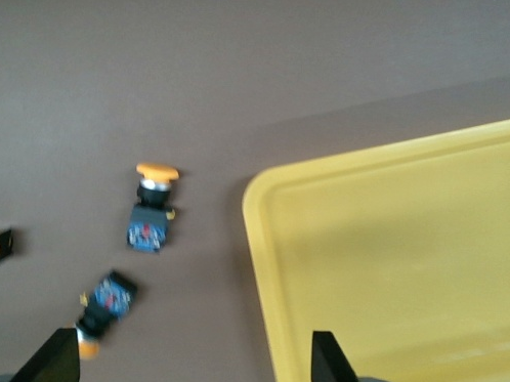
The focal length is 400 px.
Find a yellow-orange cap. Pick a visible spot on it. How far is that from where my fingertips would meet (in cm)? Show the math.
Where the fingertips would meet: pixel (199, 341), depth ≈ 16.4 cm
Yellow-orange cap: pixel (156, 172), depth ≈ 35.4 cm
Ahead = object depth - fingertip depth = 35.4 - 16.4 = 19.0 cm
Right of the fingertips ≈ -5.1 cm
Down from the fingertips ≈ -8.2 cm
Total distance = √(ahead² + right² + down²) = √(19.0² + (-5.1)² + (-8.2)²) = 21.3 cm
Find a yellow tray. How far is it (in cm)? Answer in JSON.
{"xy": [406, 247], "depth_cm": 39.9}
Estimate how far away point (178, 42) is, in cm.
37.1
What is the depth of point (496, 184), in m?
0.393
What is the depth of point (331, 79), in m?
0.378
